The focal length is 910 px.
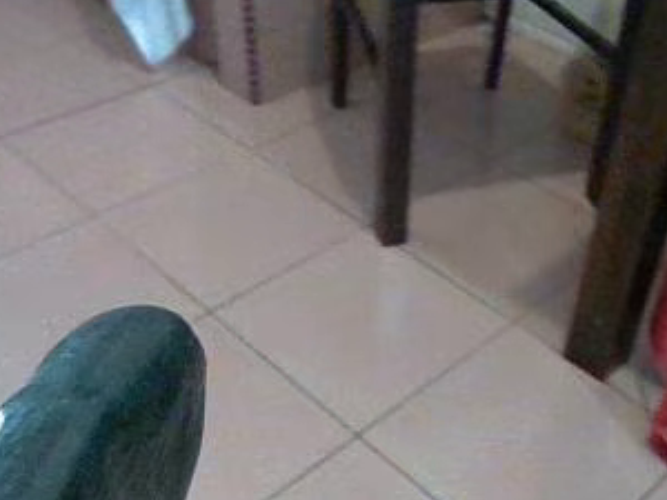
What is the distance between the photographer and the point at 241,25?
4.898 ft

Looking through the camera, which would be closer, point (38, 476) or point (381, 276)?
point (38, 476)

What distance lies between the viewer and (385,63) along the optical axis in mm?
1102

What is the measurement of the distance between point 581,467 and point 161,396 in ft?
3.093

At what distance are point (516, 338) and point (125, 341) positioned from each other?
106.2 centimetres

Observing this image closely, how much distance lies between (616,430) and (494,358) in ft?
0.563

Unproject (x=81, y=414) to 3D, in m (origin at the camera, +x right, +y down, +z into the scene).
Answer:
(-0.020, 0.013, 0.075)

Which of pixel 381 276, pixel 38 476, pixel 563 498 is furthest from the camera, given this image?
pixel 381 276

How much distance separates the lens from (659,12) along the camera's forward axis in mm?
805

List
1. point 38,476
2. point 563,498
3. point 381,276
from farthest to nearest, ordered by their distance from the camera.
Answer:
point 381,276
point 563,498
point 38,476

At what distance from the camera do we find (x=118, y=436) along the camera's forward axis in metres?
0.076

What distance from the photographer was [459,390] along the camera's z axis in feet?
3.444

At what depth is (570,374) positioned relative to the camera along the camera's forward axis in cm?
106.5

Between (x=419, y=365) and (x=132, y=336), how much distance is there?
1.010 meters

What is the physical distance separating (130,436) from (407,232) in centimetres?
119.5

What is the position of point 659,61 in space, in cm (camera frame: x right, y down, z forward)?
(30.2, -17.6, 82.6)

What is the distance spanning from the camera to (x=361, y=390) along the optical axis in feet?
3.456

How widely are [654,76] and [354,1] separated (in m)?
0.670

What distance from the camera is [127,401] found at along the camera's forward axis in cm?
8.0

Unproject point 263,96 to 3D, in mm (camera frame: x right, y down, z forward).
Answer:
(-113, -255, 1566)

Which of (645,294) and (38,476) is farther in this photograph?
(645,294)

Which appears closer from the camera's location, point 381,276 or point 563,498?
point 563,498

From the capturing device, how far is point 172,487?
9.4cm
